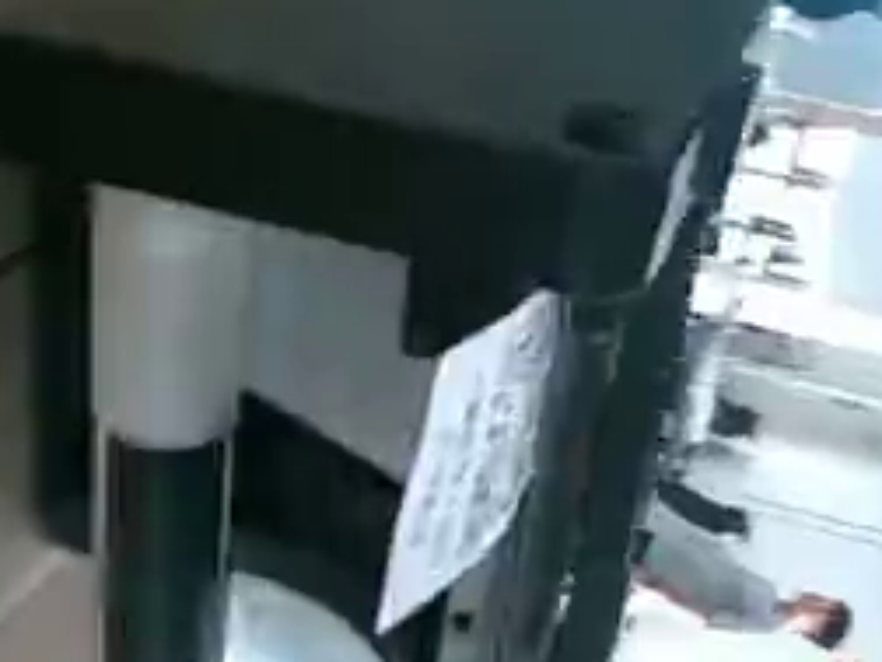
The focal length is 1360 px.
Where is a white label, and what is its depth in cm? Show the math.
Location: (481, 425)
Opposite edges: (437, 593), (514, 309)
Size in the image = √((514 - 437)² + (593 - 309)²) = 294 px
Physical size ≈ 4.9 cm
Distance = focal length × physical size / size in the image = 1360 × 4.9 / 294 = 22.7 cm
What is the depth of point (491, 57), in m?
0.238
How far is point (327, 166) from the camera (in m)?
0.203
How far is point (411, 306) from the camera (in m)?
0.214
